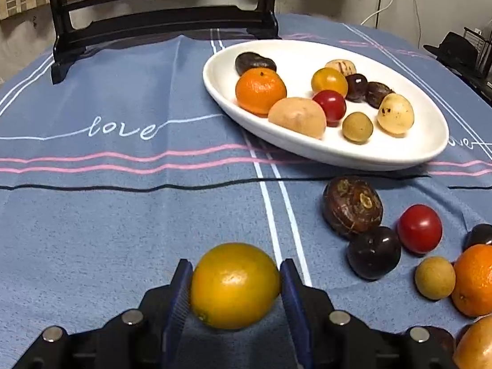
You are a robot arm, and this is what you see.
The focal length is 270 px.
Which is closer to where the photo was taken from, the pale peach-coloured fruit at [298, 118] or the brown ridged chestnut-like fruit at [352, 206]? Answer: brown ridged chestnut-like fruit
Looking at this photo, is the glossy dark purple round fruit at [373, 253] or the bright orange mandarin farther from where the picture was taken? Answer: bright orange mandarin
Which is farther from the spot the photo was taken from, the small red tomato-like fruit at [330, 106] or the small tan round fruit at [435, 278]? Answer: small red tomato-like fruit
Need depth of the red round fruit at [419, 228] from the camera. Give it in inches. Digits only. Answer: 6
